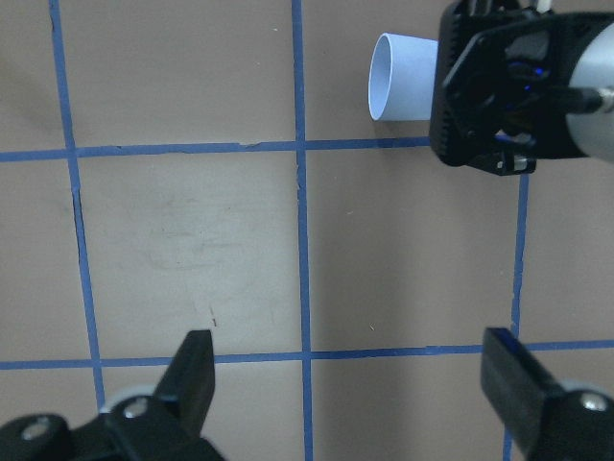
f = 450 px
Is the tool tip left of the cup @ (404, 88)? Yes
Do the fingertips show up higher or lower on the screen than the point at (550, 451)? Higher
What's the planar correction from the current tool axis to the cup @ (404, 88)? 5.8 cm to the right; 10.9 cm up
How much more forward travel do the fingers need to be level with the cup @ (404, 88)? Approx. 24.8 cm
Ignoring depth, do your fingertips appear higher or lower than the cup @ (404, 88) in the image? Lower
